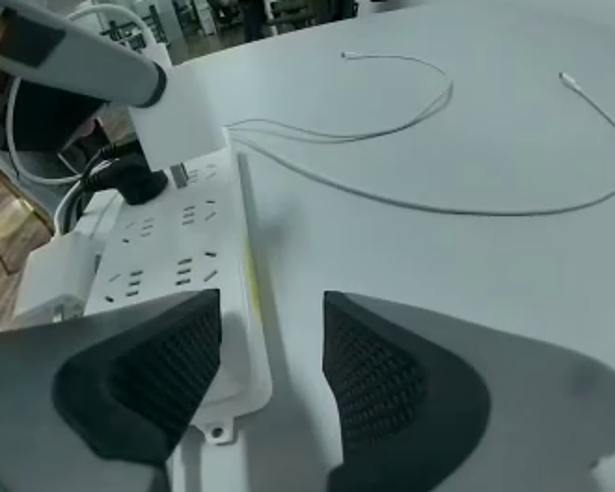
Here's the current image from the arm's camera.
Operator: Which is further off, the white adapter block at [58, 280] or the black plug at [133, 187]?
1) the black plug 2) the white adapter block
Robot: 1
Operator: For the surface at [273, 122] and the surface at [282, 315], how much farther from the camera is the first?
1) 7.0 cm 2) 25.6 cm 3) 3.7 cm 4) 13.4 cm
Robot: 4
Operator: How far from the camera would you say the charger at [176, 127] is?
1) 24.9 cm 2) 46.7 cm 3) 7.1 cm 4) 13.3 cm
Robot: 4
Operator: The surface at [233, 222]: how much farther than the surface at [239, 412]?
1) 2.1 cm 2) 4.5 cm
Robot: 2
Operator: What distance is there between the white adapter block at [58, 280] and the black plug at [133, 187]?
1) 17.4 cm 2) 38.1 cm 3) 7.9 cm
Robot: 3
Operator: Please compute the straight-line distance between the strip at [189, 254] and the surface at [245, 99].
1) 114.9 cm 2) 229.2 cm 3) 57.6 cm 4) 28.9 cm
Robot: 4
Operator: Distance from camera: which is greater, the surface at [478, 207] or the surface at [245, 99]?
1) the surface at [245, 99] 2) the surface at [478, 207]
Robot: 1
